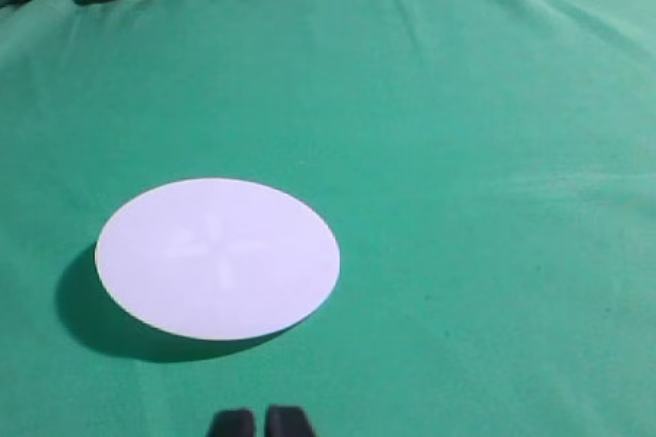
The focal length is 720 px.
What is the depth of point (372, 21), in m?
0.57
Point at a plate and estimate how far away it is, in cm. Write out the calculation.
Pixel: (216, 260)
Edge pixels: (95, 259), (340, 259)
Size in pixels = 340 - 95 = 245 px
Actual size: about 11.8 cm
Depth = focal length * actual size / size in pixels = 720 * 11.8 / 245 = 34.7 cm
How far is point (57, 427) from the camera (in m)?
0.28
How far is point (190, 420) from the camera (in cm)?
28.1
